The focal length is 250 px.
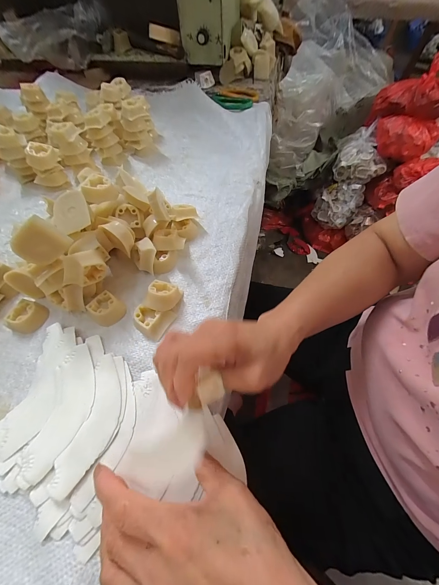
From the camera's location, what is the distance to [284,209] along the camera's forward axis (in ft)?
4.293

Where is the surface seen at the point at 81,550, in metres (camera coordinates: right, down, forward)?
(-0.106, 0.198, 0.191)

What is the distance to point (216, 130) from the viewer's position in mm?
503

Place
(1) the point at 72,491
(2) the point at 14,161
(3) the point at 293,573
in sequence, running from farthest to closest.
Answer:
(2) the point at 14,161 > (1) the point at 72,491 > (3) the point at 293,573

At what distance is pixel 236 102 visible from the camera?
572 mm

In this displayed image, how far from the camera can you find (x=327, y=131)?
1226 mm

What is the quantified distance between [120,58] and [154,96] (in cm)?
15.4

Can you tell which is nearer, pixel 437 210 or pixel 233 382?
pixel 233 382

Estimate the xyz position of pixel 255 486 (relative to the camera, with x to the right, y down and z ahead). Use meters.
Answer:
(0.048, 0.259, 0.332)

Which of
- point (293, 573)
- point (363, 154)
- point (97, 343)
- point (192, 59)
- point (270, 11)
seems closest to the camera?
point (293, 573)

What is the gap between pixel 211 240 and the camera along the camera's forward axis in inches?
14.13

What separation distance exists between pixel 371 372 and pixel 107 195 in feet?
1.208

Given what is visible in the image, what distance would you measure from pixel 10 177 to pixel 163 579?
0.615 meters

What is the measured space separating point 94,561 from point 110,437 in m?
0.080

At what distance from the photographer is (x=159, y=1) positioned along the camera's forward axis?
0.505 m

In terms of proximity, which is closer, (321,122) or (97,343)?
(97,343)

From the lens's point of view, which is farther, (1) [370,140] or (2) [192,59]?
(1) [370,140]

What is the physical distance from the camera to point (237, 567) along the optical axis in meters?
0.138

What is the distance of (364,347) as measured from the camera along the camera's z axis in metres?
0.296

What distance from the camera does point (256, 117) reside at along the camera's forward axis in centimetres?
52.3

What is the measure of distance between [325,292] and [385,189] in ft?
3.566

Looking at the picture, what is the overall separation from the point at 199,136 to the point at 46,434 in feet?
1.778

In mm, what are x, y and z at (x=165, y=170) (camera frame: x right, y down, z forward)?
(-99, -222, 454)
